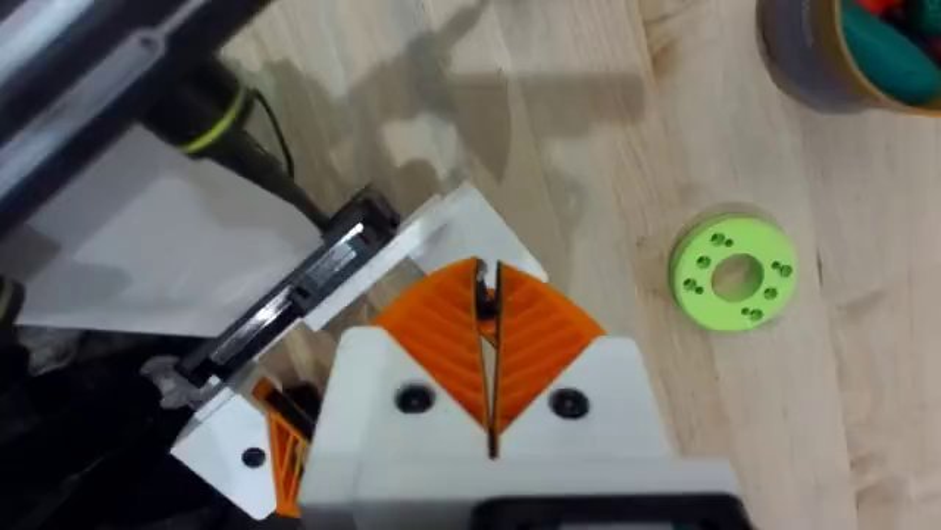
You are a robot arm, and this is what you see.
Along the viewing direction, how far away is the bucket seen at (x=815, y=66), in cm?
About 31.1 cm.
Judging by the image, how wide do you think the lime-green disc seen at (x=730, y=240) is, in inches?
About 3.6 in.
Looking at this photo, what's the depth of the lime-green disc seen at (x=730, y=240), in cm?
About 39.0 cm.
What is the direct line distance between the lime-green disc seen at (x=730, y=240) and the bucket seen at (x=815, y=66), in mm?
About 127 mm.
